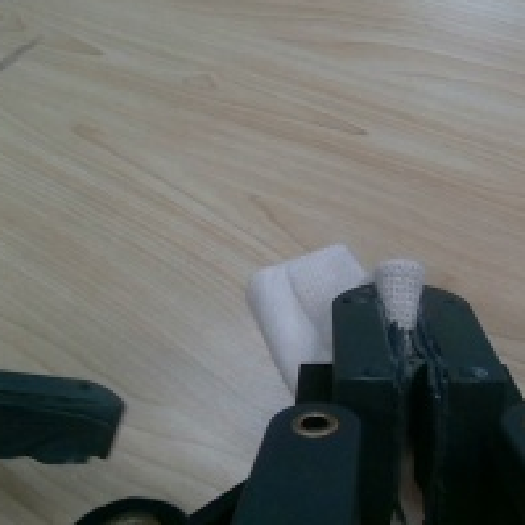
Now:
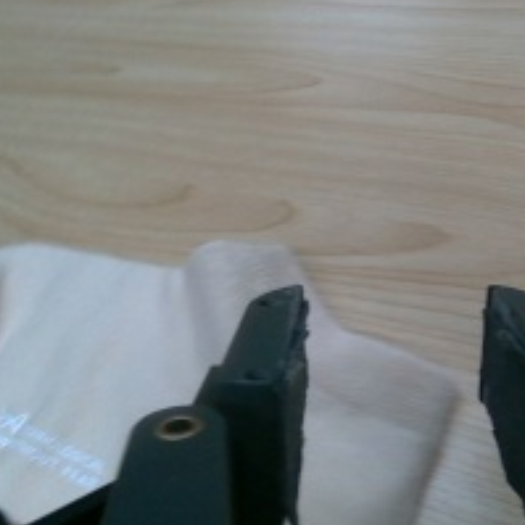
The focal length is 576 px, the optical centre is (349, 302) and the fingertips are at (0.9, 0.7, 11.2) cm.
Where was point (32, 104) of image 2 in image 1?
[280, 149]
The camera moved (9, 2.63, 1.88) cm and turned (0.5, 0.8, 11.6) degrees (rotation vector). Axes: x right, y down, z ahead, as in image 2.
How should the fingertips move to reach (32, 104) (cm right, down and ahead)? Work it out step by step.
In image 1: (280, 149)
Lens distortion: small
Without the rotation = (280, 149) rotated by (-0.5, -0.8, -11.6) degrees = (243, 172)
Parallax in x = 243 − 32 = 211 px
Pixels from centre = 243 − 349 = -106 px
Depth = (focal length × move right − pixels from centre × move ahead) ÷ parallax = (576 × 9 − (-106) × 1.88) ÷ 211 = (5184 − (-199.28)) ÷ 211 = 5383.28 ÷ 211 = 25.5 cm
Right of the camera ≈ -14.2 cm
Down from the camera ≈ -8.9 cm
Offset = (right, down, depth) − fingertips = (-14.2, -8.9, 25.5) − (0.9, 0.7, 11.2) = (-15.1, -9.6, 14.3) cm
Between the fingers? no
